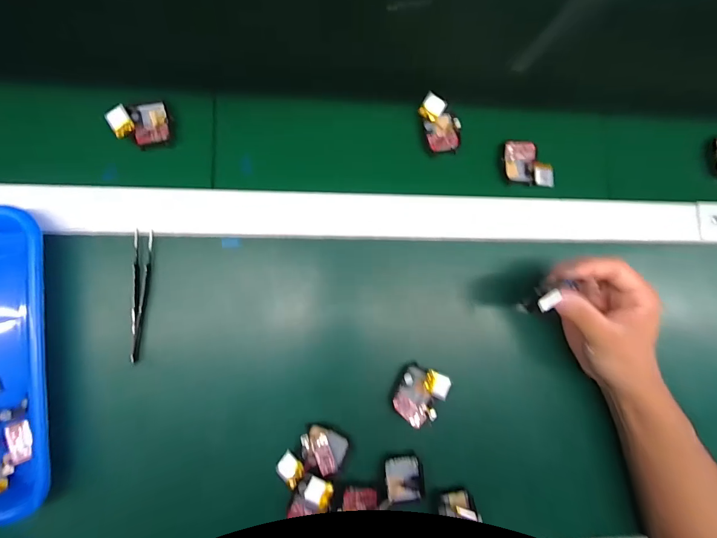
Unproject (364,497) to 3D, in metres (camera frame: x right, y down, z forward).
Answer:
(0.005, 0.206, 0.315)

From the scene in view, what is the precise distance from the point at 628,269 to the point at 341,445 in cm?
28.7

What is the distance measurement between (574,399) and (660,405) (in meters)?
0.07

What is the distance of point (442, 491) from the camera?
0.33m

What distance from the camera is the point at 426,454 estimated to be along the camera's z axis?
0.34 meters

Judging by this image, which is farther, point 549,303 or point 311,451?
point 311,451

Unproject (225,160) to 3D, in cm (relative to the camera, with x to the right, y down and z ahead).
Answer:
(-20.8, -17.0, 54.6)

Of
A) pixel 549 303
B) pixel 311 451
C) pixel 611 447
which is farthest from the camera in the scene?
pixel 611 447

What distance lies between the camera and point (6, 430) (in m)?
0.29

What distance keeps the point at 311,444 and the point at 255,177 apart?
43.4 cm

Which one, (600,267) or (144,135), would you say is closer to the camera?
(600,267)

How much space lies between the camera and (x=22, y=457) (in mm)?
289

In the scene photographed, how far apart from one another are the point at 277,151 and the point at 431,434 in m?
0.49

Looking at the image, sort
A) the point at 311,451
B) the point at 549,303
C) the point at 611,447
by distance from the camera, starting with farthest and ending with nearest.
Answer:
the point at 611,447
the point at 311,451
the point at 549,303

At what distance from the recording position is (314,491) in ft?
1.01

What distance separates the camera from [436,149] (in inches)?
13.83

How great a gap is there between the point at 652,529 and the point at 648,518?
12mm

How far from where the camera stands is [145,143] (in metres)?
0.32

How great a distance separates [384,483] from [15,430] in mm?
316

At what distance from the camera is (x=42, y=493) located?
0.899 ft

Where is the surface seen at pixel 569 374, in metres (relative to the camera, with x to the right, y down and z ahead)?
(0.208, 0.104, 0.345)

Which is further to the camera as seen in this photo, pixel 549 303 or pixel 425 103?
pixel 425 103

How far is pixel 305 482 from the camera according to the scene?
310 mm
